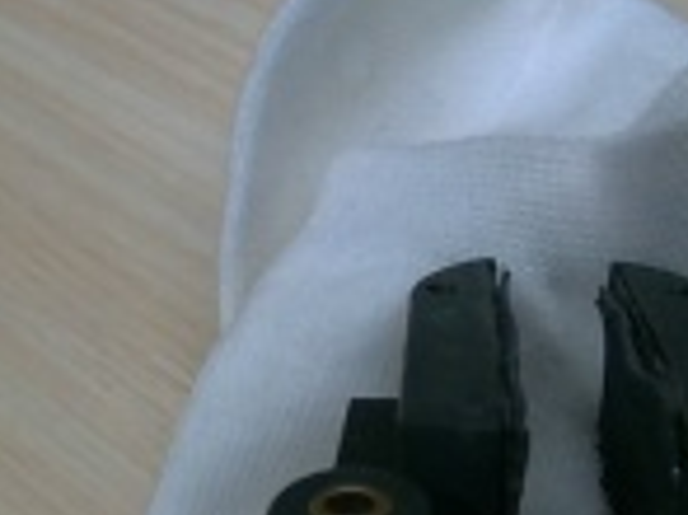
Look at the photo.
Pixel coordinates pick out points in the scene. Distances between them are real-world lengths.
The direct distance between point (428, 479) and point (86, 119) works out to four inches.
The camera sees point (7, 470) at a depth of five inches.
Relative to the camera, point (203, 138) is deeper than point (428, 479) by three inches.
